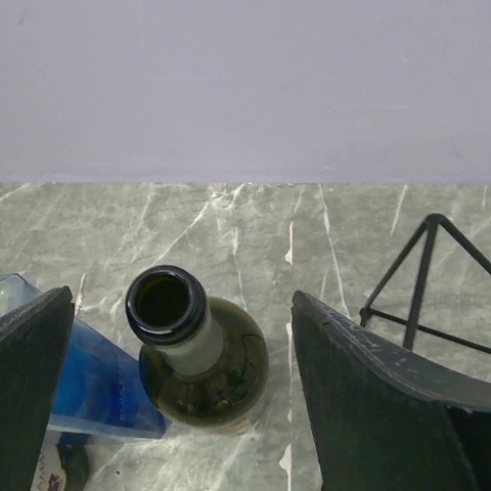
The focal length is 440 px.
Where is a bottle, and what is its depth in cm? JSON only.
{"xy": [205, 363], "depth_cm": 19.4}
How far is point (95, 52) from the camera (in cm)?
37.2
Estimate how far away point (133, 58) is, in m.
0.374
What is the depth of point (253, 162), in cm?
48.1
